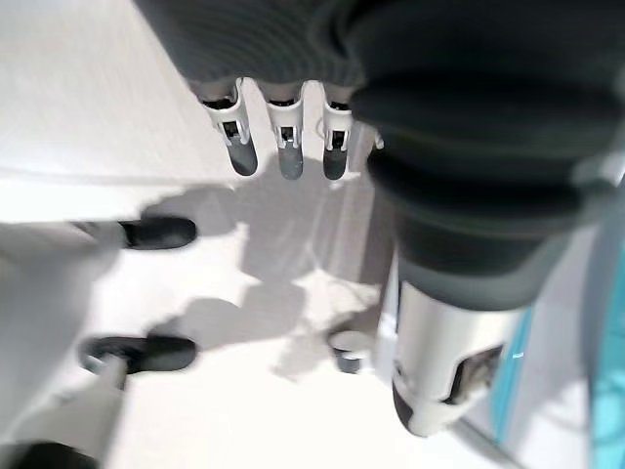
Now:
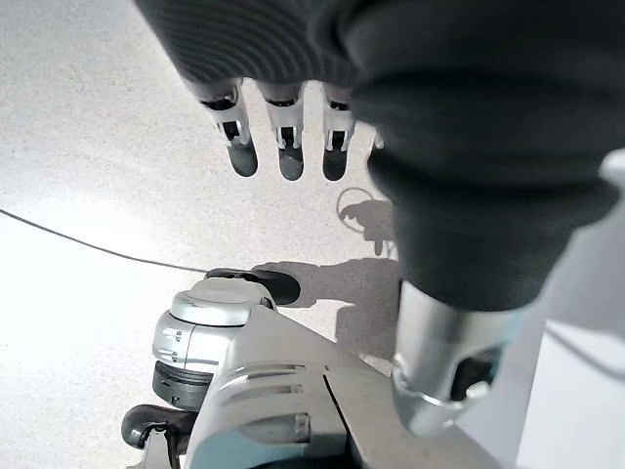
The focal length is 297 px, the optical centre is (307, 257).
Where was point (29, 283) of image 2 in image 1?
out of view
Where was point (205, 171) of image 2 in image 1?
[109, 75]
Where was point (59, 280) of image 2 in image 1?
out of view
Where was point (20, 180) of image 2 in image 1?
out of view
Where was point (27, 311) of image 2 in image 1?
out of view
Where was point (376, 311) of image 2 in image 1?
[333, 210]
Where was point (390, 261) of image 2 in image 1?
hidden
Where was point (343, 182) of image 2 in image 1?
hidden
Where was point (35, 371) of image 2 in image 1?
out of view
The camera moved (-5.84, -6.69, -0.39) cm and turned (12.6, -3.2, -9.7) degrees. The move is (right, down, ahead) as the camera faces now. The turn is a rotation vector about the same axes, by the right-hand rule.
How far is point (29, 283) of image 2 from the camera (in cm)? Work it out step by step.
Match in image 1: out of view, so can't triangulate
Depth ≈ 52.9 cm
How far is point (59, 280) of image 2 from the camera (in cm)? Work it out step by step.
Match in image 1: out of view, so can't triangulate
Depth ≈ 53.9 cm
